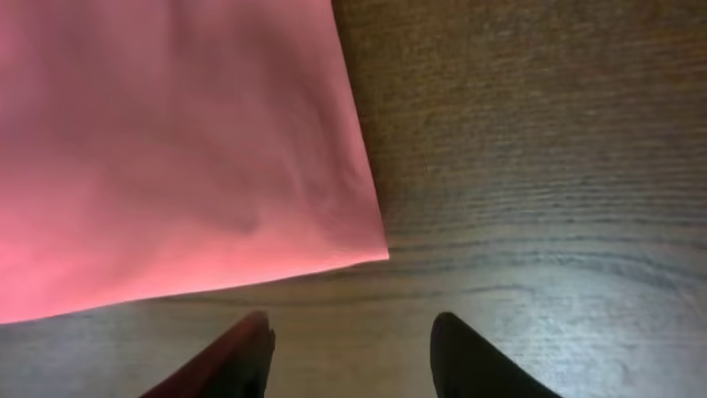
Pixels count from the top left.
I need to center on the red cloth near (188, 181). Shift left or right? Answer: left
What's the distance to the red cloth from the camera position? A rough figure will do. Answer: ~14 cm
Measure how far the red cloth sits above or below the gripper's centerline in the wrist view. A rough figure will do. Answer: up by 2 cm
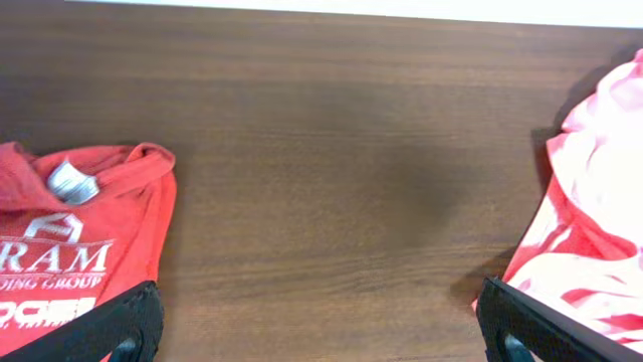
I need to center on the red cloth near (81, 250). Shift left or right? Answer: left
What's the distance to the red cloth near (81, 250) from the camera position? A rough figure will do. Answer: ~28 cm
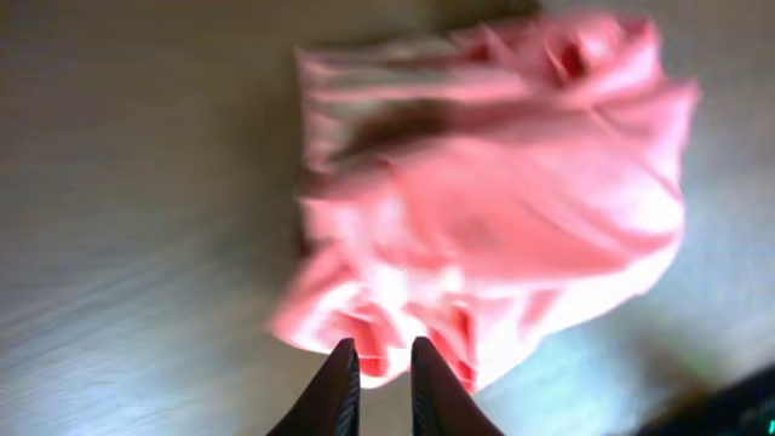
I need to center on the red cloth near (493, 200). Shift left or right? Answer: right
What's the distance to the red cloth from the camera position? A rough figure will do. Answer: ~16 cm
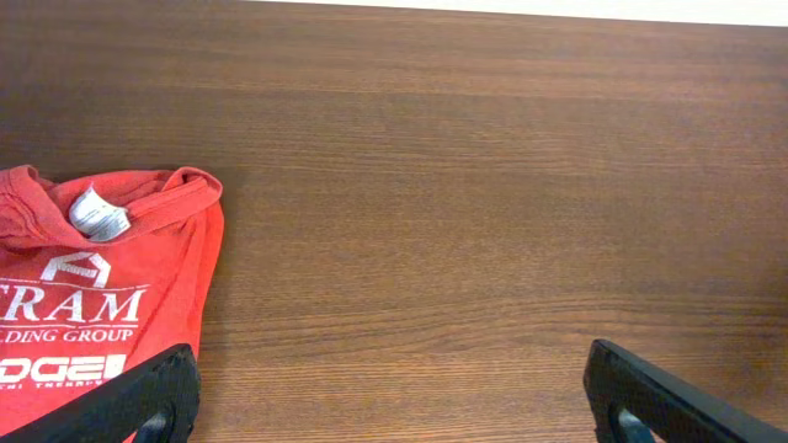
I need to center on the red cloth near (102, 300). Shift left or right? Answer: left
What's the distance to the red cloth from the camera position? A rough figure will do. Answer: ~28 cm
